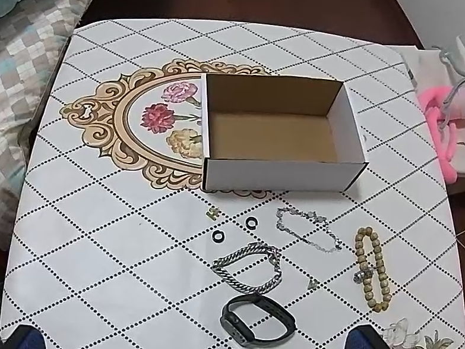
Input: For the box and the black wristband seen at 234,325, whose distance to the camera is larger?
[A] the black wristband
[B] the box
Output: [B]
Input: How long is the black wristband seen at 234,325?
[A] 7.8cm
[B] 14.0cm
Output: [A]
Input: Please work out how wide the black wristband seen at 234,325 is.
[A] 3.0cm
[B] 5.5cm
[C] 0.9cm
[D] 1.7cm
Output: [B]
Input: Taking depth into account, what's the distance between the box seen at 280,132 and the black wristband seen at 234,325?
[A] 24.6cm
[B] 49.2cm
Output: [A]
